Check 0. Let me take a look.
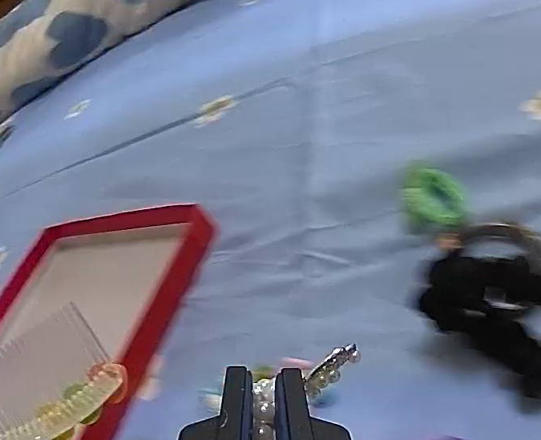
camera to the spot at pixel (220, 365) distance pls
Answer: 278 millimeters, roughly.
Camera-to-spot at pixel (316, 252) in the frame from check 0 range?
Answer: Maybe 305 millimeters.
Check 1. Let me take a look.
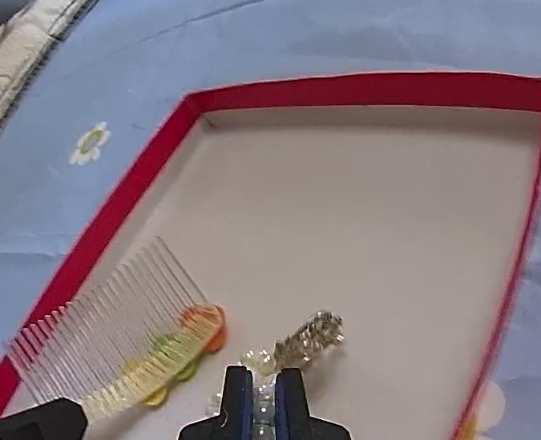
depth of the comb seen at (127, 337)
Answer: I'd say 226 millimeters.
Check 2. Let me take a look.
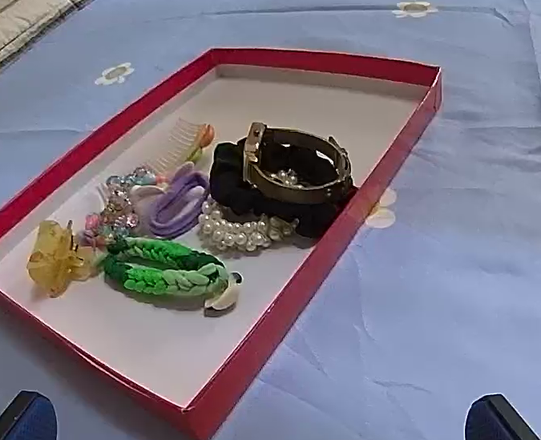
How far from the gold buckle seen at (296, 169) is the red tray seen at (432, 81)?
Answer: Roughly 132 millimeters.
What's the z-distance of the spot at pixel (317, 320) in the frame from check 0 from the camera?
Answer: Somewhere near 270 millimeters.
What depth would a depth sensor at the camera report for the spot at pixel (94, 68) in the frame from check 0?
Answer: 858 millimeters.
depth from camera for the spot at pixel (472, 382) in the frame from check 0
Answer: Close to 202 millimeters.
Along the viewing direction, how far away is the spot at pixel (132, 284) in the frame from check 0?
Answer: Approximately 370 millimeters.
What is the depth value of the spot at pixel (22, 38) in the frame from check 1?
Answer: 629 millimeters or so.
